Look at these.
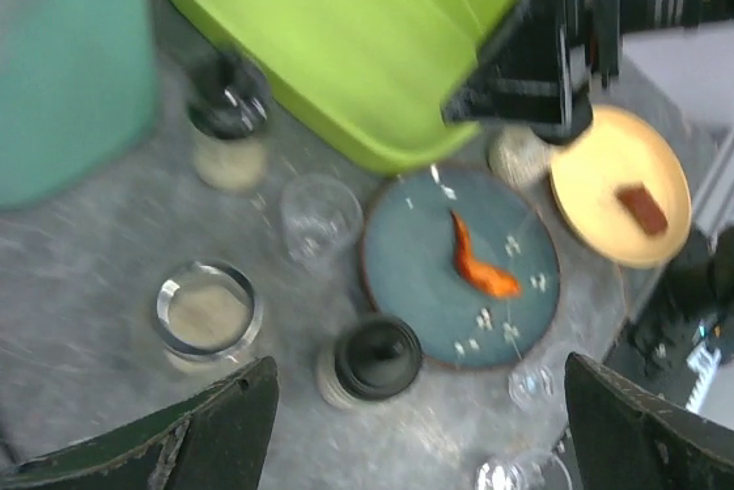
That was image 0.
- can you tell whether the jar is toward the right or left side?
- Left
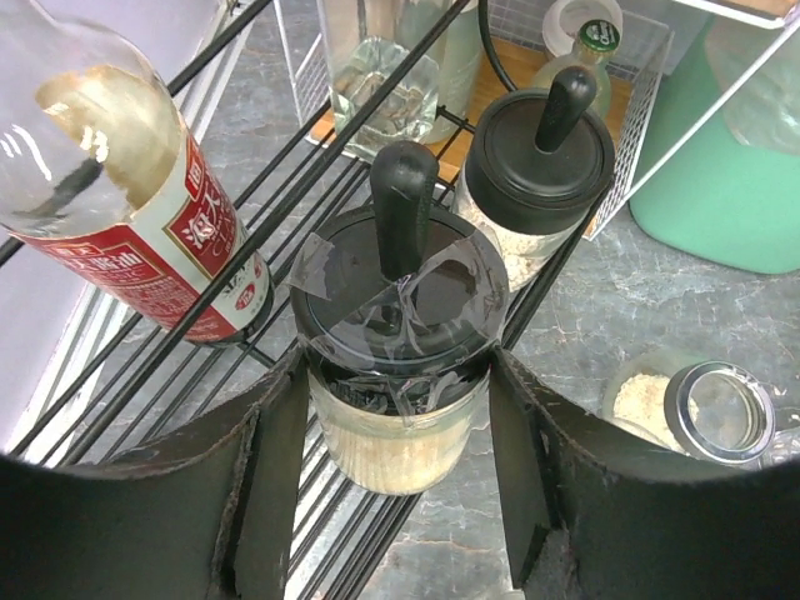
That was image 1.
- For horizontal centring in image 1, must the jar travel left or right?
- Left
